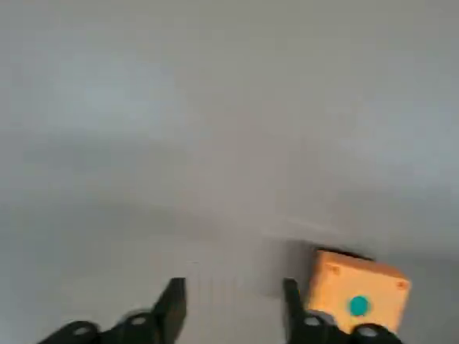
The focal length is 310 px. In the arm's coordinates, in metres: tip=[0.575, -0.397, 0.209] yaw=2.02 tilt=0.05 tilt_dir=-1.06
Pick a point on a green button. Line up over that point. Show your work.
Green button: pixel (358, 305)
Spot straight below the gripper: (255, 213)
Error right in the image ≈ 0.107 m
Error up in the image ≈ -0.082 m
Image right, in the arm's axes = (cos(yaw), sin(yaw)) = (cos(2.02), sin(2.02)) = (-0.434, 0.901)
Image up, in the arm's axes = (-sin(yaw), cos(yaw)) = (-0.901, -0.434)
Move = error right × image right + error up × image up = 0.107 × (-0.434, 0.901) + (-0.082) × (-0.901, -0.434) = (0.027, 0.132) m
New position = tip + move = (0.575, -0.397) + (0.027, 0.132) = (0.602, -0.265) m
Distance to move = √(0.027² + 0.132²) = 0.135 m
Already lined up (within 0.02 m)? 0.135 ≥ 0.02, so no
